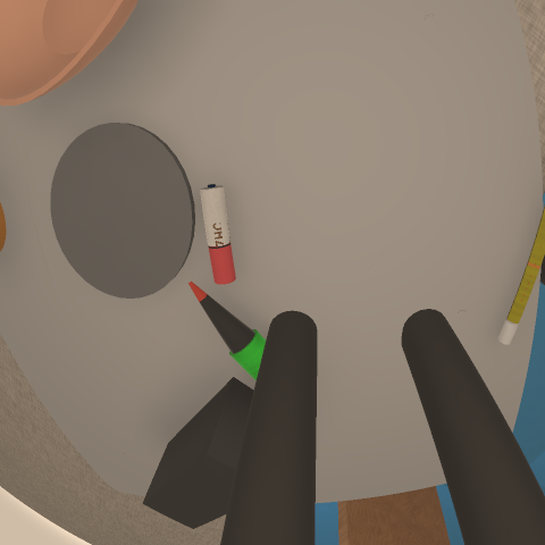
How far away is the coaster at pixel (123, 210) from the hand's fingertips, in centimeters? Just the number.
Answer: 12.8
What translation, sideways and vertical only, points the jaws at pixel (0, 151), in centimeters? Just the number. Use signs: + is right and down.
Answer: -20.9, -6.7
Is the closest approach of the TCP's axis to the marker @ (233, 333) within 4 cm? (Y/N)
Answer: N
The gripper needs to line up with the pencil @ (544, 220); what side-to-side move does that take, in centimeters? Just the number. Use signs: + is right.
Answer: 10.1
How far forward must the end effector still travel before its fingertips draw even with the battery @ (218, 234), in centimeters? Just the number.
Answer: 6.2
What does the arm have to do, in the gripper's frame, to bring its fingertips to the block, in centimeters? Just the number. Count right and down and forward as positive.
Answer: -6.5, 8.3, 1.4
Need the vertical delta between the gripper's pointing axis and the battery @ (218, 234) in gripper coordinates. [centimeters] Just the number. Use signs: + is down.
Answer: -0.9
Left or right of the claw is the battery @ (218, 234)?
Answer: left
